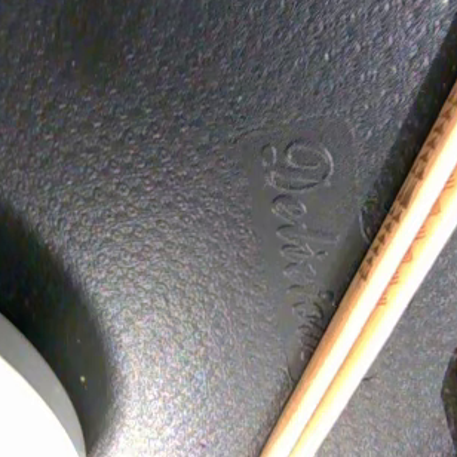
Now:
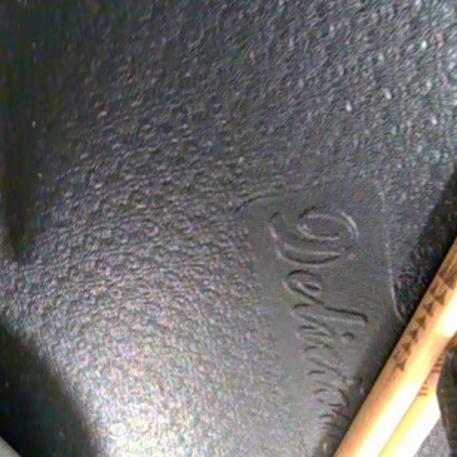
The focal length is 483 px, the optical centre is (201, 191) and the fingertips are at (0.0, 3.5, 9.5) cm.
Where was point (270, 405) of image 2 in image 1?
[257, 316]
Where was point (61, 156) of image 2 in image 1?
[94, 91]
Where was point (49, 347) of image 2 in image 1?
[73, 260]
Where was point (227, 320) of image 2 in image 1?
[223, 237]
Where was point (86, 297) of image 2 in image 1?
[107, 215]
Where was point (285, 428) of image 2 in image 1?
[269, 337]
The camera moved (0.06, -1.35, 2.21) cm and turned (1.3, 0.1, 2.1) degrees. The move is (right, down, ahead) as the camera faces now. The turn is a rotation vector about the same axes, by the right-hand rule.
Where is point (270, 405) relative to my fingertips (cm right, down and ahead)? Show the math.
Same point in image 1: (257, 316)
Lens distortion: small
Corrected for the turn = (257, 316) rotated by (-1.3, -0.1, -2.1) degrees = (261, 326)
Shift in y = 326 − 405 = -79 px
Pixels from centre = 326 − 191 = 135 px
Depth = (focal length × move down − pixels from centre × move ahead) ÷ shift = (483 × (-1.35) − 135 × 2.21) ÷ (-79) = (-652.05 − 298.35) ÷ (-79) = -950.4 ÷ (-79) = 12.0 cm
Right of the camera = (x − centre x) × depth ÷ focal length = (270 − 201) × 12.0 ÷ 483 = 1.7 cm
Down from the camera = (y − centre y) × depth ÷ focal length = (405 − 191) × 12.0 ÷ 483 = 5.3 cm
From the fingertips = (right, down, depth) − fingertips = (1.7, 5.3, 12.0) − (0.0, 3.5, 9.5) = (1.7, 1.8, 2.5) cm
Between the fingers? no
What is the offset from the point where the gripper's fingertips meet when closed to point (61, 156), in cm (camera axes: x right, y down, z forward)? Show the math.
Same point in image 1: (94, 91)
Lens distortion: small
Corrected for the turn = (94, 91) rotated by (-1.3, -0.1, -2.1) degrees = (90, 106)
Shift in y = 106 − 156 = -50 px
Pixels from centre = 106 − 191 = -85 px
Depth = (focal length × move down − pixels from centre × move ahead) ÷ shift = (483 × (-1.35) − (-85) × 2.21) ÷ (-50) = (-652.05 − (-187.85)) ÷ (-50) = -464.2 ÷ (-50) = 9.3 cm
Right of the camera = (x − centre x) × depth ÷ focal length = (61 − 201) × 9.3 ÷ 483 = -2.7 cm
Down from the camera = (y − centre y) × depth ÷ focal length = (156 − 191) × 9.3 ÷ 483 = -0.7 cm
From the fingertips = (right, down, depth) − fingertips = (-2.7, -0.7, 9.3) − (0.0, 3.5, 9.5) = (-2.7, -4.2, -0.2) cm
Between the fingers? no
